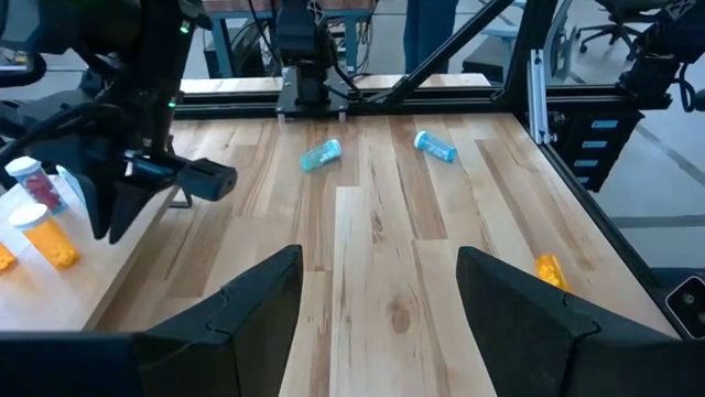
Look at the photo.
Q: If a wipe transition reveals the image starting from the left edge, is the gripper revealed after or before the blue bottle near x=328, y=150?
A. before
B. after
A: B
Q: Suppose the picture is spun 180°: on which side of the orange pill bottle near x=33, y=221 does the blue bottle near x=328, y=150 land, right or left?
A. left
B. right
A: A
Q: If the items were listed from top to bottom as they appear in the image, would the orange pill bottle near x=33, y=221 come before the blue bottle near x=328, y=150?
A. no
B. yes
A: A
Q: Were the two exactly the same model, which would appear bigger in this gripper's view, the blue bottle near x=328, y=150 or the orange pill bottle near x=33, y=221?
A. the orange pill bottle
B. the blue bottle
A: A
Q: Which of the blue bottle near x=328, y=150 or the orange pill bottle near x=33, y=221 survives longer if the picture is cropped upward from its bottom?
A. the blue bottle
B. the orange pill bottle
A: A
